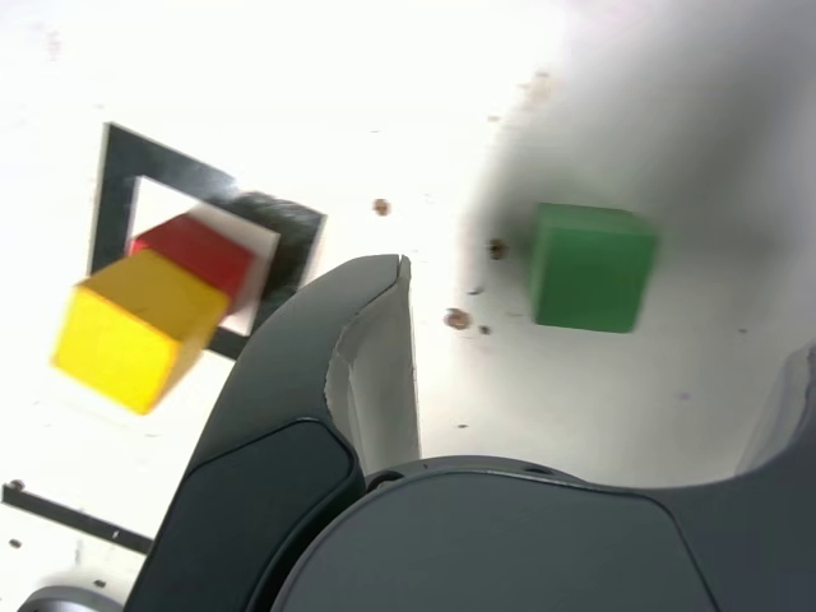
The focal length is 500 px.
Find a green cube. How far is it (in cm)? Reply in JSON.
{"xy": [589, 267], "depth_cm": 18.6}
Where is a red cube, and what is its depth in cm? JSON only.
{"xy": [198, 249], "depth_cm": 21.9}
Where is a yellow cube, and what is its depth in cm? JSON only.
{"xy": [134, 329], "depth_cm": 17.2}
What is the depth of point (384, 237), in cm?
23.2
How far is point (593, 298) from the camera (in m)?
0.191
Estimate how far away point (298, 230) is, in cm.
23.5
